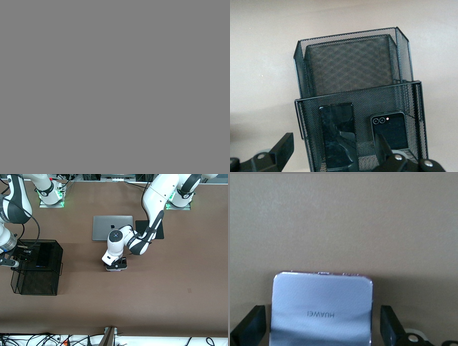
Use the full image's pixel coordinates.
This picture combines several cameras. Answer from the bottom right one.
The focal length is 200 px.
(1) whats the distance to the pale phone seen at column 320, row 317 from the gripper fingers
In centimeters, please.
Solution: 3.0 cm
